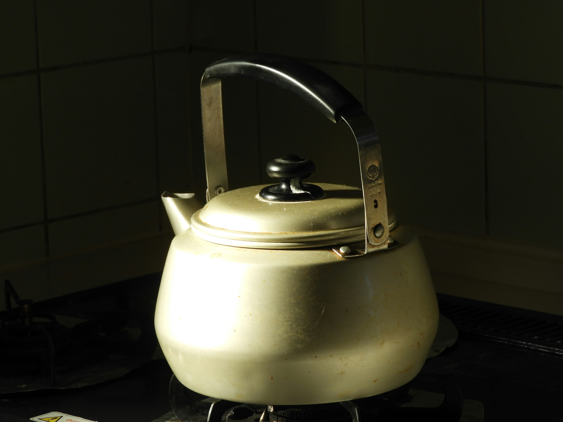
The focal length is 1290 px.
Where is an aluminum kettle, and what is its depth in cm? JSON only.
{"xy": [293, 268], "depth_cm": 95.8}
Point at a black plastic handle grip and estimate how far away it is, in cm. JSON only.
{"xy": [290, 81], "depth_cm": 98.4}
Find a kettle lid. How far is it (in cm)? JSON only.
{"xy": [284, 212], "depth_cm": 99.1}
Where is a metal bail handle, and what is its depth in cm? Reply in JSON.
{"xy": [316, 98], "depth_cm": 97.0}
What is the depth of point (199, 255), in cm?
99.2
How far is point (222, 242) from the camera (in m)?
0.996
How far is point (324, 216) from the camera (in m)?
0.987
